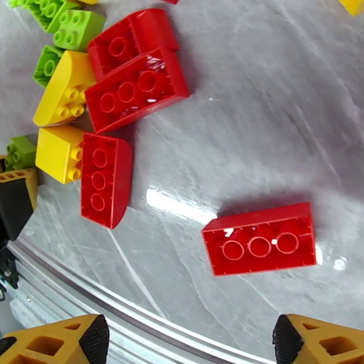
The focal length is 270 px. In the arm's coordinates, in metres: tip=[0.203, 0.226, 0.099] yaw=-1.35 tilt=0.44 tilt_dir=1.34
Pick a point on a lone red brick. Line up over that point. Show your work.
Lone red brick: at (260, 239)
Where the gripper would land: (241, 248)
Offset right in the image ≈ 0.009 m
Offset up in the image ≈ 0.005 m
Image right, in the arm's axes = (cos(yaw), sin(yaw)) = (cos(-1.35), sin(-1.35)) = (0.219, -0.976)
Image up, in the arm's axes = (-sin(yaw), cos(yaw)) = (0.976, 0.219)
Move = offset right × image right + offset up × image up = 0.009 × (0.219, -0.976) + 0.005 × (0.976, 0.219) = (0.007, -0.008) m
New position = tip + move = (0.203, 0.226) + (0.007, -0.008) = (0.210, 0.218) m
Length of the move = √(0.007² + (-0.008)²) = 0.011 m
Already lined up (within 0.02 m)? 0.011 < 0.02, so yes
